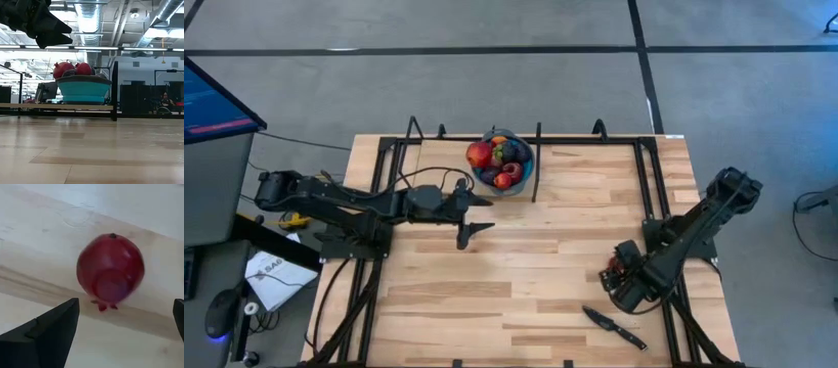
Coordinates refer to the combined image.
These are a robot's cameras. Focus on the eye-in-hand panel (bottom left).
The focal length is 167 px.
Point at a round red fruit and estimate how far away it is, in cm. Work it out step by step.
Pixel: (111, 268)
Endpoints: (86, 293), (133, 243)
Size in the image = sqrt((133 - 86)^2 + (293 - 243)^2) = 69 px
Physical size ≈ 4.4 cm
Depth = focal length * physical size / size in the image = 167 * 4.4 / 69 = 10.6 cm
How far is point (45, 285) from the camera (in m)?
0.14
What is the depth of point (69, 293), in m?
0.14
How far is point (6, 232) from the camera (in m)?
0.13
